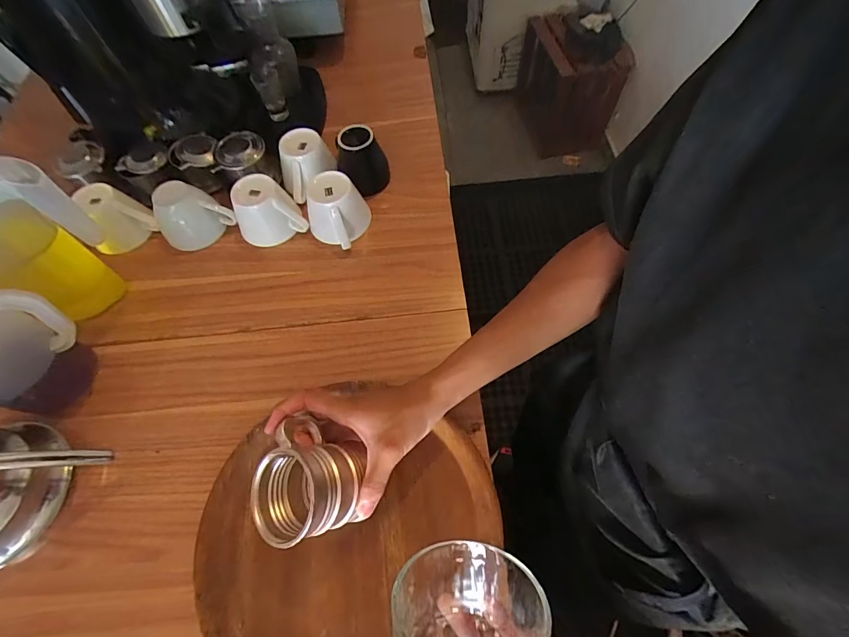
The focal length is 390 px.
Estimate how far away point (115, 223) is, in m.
0.531
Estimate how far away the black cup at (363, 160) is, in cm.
57.5
